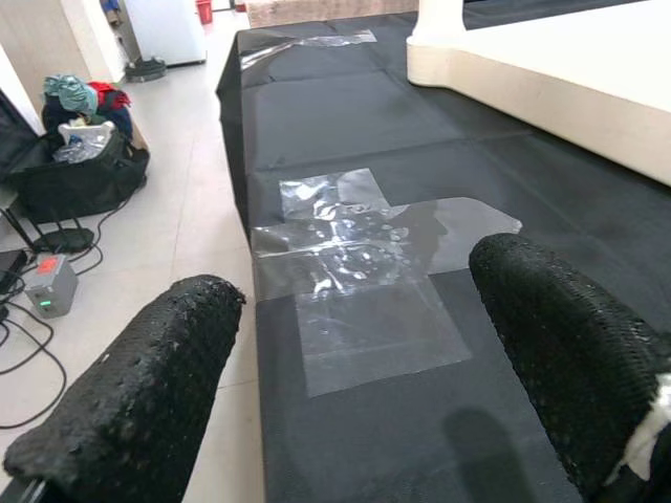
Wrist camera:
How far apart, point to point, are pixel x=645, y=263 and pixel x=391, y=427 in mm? 132 millimeters
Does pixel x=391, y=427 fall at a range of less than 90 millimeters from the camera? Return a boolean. false
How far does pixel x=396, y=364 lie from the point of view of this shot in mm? 151 millimeters
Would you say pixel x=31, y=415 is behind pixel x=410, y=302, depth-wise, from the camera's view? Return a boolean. true
